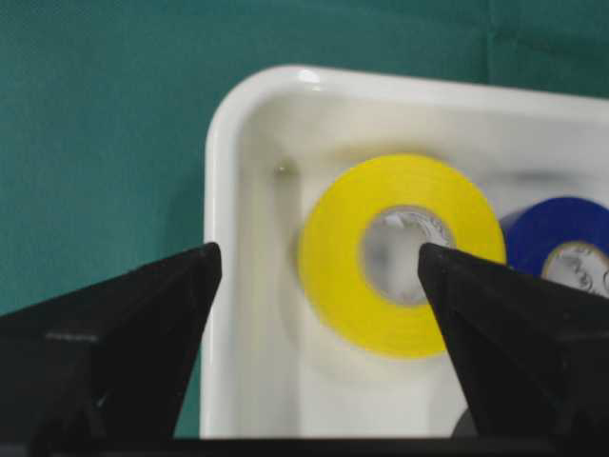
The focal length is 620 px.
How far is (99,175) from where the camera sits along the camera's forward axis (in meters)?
0.226

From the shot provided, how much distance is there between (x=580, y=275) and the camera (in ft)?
0.847

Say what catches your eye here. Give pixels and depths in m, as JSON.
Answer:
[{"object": "yellow tape", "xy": [400, 251], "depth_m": 0.250}]

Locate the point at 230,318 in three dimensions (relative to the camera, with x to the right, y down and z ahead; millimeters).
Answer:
(-21, 25, 189)

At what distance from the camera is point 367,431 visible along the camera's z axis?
0.234 m

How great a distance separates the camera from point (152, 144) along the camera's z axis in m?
0.233

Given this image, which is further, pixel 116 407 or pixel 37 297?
pixel 37 297

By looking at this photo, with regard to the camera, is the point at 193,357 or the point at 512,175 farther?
the point at 512,175

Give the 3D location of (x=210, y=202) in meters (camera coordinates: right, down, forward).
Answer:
(-0.028, -0.011, 0.191)

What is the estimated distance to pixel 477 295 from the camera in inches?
4.54

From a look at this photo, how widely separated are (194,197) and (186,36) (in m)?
0.065

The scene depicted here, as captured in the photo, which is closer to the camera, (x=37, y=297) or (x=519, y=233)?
(x=37, y=297)

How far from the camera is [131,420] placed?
0.118m

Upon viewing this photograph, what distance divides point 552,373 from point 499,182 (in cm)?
19.2

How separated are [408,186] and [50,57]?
141mm

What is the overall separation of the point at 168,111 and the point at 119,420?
14.6 cm

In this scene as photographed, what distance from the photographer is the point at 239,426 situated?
0.622 ft

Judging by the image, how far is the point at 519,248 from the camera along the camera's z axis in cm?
23.7
